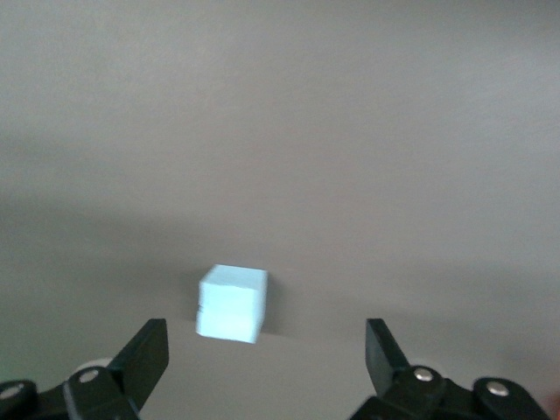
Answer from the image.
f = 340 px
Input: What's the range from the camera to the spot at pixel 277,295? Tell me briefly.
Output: The spot at pixel 277,295 is at a depth of 40.2 centimetres.
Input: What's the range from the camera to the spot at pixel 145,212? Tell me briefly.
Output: The spot at pixel 145,212 is at a depth of 39.5 centimetres.
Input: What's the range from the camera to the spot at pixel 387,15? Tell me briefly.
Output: The spot at pixel 387,15 is at a depth of 34.2 centimetres.
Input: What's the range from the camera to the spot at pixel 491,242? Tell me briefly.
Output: The spot at pixel 491,242 is at a depth of 37.4 centimetres.
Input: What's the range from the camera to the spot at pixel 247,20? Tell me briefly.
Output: The spot at pixel 247,20 is at a depth of 35.1 centimetres.
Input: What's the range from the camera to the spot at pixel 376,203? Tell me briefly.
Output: The spot at pixel 376,203 is at a depth of 37.5 centimetres.
